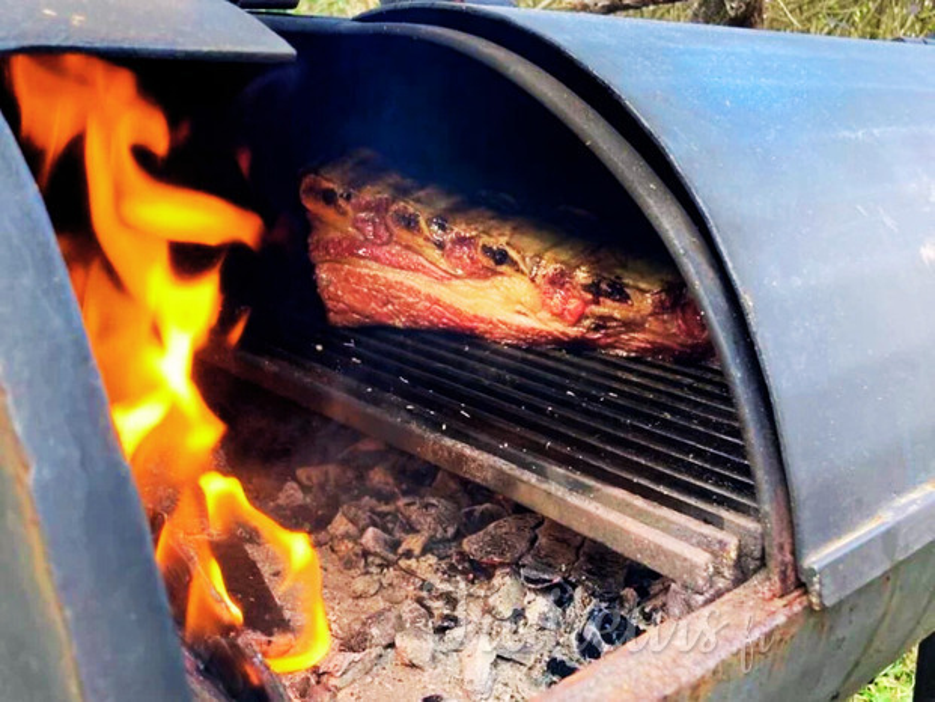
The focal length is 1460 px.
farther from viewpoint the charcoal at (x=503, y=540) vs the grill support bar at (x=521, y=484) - the charcoal
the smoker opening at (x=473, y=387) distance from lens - 82 cm
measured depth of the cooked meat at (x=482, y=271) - 84 cm
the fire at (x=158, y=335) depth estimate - 83 cm
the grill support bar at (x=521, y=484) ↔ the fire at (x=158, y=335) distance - 24 cm
